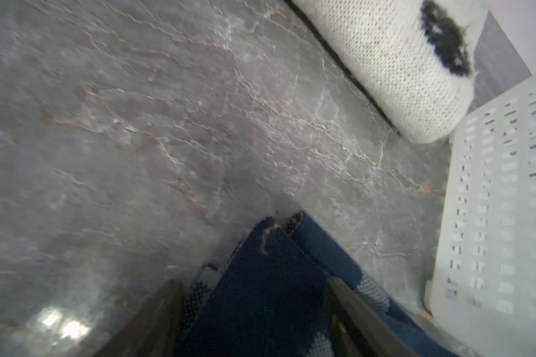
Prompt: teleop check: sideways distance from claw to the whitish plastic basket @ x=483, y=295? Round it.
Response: Right: 16 centimeters.

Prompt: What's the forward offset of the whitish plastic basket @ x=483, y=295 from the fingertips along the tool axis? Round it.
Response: 2 centimeters.

